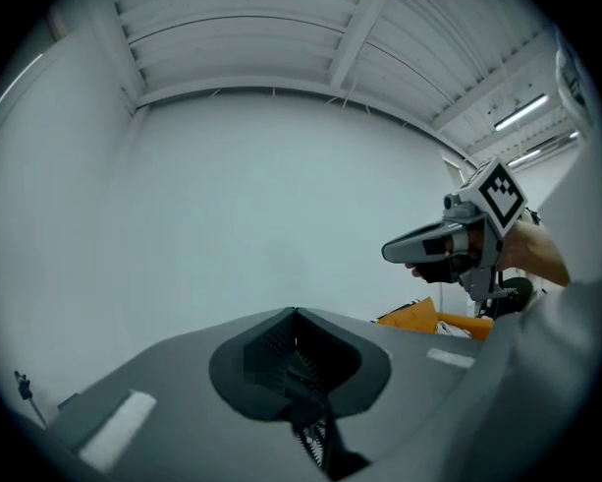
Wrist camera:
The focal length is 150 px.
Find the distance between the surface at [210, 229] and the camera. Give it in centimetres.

I'd estimate 78.5 centimetres.

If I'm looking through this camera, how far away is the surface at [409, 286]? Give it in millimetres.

I'd say 1088 millimetres.

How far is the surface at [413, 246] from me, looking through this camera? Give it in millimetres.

Close to 155 millimetres.

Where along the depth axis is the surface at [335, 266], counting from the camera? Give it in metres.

I'd estimate 0.946 metres.

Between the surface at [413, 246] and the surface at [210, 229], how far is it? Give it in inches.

Approximately 36.1 inches.

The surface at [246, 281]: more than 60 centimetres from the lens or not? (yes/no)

Yes.

